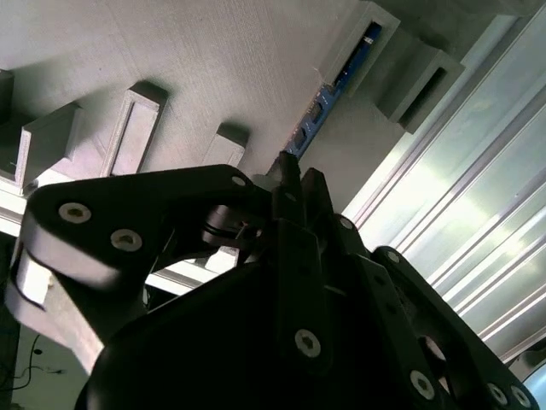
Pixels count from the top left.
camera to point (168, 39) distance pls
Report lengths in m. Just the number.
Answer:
0.159
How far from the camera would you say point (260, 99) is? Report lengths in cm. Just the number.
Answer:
17.4
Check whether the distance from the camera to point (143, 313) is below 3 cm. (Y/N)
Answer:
N
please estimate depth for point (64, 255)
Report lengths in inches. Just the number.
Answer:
2.7
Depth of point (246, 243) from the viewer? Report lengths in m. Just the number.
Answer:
0.114
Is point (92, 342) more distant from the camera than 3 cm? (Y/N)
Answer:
Y
